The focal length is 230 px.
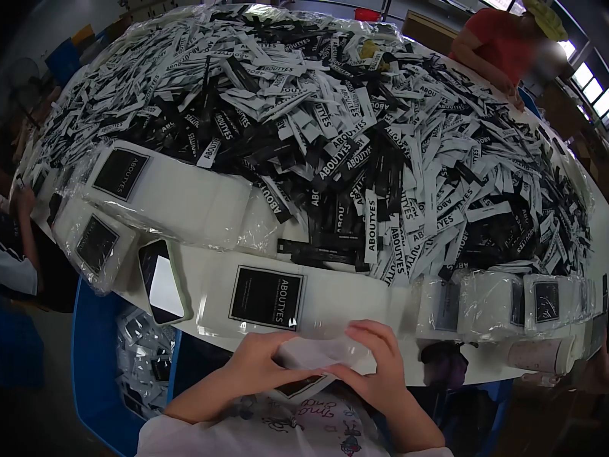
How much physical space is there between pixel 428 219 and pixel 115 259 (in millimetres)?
560

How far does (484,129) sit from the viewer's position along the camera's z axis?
0.410 meters

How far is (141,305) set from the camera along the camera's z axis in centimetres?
33.8

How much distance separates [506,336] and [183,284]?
0.610 m

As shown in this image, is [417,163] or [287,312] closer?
[287,312]

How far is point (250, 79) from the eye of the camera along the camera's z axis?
0.393 m

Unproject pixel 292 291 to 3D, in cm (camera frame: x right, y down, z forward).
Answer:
(-1.8, 9.5, 34.1)

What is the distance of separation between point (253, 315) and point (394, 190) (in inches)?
12.29

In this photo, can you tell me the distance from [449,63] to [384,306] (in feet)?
3.515

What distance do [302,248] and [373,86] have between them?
39.7 centimetres

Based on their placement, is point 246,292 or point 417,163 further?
point 417,163

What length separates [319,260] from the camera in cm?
38.2

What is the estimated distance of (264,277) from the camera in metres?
0.348

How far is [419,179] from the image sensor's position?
38.1cm

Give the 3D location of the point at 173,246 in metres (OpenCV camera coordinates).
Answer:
(-0.238, 0.032, 0.377)

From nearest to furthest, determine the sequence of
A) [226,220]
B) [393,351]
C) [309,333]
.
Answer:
[393,351] < [309,333] < [226,220]

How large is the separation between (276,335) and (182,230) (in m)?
0.222

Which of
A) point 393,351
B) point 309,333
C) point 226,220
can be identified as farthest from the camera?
point 226,220

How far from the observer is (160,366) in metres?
0.566

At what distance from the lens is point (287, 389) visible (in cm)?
29.0

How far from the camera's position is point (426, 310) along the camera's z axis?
1.120 feet

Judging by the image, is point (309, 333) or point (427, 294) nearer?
point (309, 333)

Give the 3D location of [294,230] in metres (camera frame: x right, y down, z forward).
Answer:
(-0.017, 0.004, 0.403)
